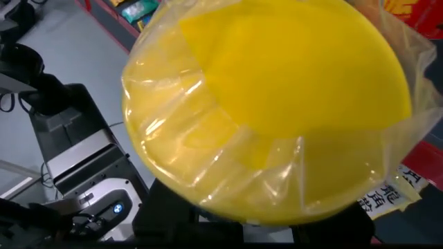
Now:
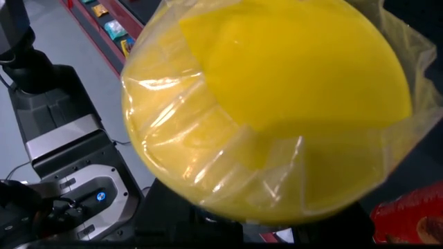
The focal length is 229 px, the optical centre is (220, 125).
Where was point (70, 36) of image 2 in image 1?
[91, 35]
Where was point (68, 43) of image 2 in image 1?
[90, 41]
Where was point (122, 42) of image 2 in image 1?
[138, 23]
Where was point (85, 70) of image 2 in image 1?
[107, 63]
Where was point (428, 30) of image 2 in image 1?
out of view
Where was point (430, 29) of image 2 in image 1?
out of view
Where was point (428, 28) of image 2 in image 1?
out of view
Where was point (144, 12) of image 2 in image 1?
out of view
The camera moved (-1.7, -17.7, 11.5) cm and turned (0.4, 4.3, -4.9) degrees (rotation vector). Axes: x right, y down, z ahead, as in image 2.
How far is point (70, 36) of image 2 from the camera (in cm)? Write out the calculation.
Match in image 1: (91, 35)
Lens distortion: small
Corrected for the turn = (91, 35) rotated by (-0.4, -4.3, 4.9) degrees = (76, 21)
Shift in y = 21 − 36 = -15 px
Pixels from centre = 21 − 125 = -104 px
Depth = (focal length × move down − pixels from centre × move ahead) ÷ shift = (229 × (-17.7) − (-104) × 11.5) ÷ (-15) = (-4053.3 − (-1196)) ÷ (-15) = -2857.3 ÷ (-15) = 190.5 cm
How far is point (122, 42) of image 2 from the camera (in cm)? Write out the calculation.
Match in image 1: (138, 23)
Lens distortion: small
Corrected for the turn = (138, 23) rotated by (-0.4, -4.3, 4.9) degrees = (128, 14)
Shift in y = 14 − 42 = -28 px
Pixels from centre = 14 − 125 = -111 px
Depth = (focal length × move down − pixels from centre × move ahead) ÷ shift = (229 × (-17.7) − (-111) × 11.5) ÷ (-28) = (-4053.3 − (-1276.5)) ÷ (-28) = -2776.8 ÷ (-28) = 99.2 cm
